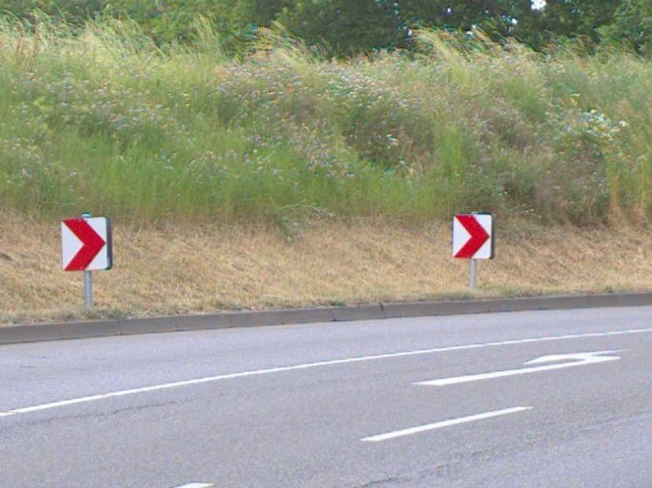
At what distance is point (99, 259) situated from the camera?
31.7m

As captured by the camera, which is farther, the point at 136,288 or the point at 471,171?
the point at 471,171

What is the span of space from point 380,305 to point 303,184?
515cm

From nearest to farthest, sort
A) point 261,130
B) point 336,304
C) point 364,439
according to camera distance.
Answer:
1. point 364,439
2. point 336,304
3. point 261,130

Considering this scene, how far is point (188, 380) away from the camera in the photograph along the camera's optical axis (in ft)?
78.3

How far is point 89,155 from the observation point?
3688 centimetres

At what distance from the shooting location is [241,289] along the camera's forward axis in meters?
35.8

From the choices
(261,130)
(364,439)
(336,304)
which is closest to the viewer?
(364,439)

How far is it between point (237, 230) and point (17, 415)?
17.3 meters

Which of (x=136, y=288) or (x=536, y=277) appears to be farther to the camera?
(x=536, y=277)

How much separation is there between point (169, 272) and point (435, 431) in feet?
52.0

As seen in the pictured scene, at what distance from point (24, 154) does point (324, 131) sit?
5.93 m

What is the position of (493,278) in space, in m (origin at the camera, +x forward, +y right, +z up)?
(40.06, 2.02, -0.41)

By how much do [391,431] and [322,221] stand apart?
19.3 m

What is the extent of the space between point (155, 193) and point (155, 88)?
2903mm

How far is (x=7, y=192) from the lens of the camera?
114 feet

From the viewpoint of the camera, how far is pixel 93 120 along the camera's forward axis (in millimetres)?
37942

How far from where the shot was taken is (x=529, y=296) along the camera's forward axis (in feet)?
121

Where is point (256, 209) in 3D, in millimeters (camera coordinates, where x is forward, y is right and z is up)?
(38274, -800, 392)

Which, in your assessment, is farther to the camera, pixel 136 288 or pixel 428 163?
pixel 428 163

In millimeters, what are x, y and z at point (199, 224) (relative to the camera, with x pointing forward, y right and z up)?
(37200, -1419, 217)

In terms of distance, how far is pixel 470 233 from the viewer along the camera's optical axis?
37721 mm

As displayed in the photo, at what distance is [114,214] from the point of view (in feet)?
118
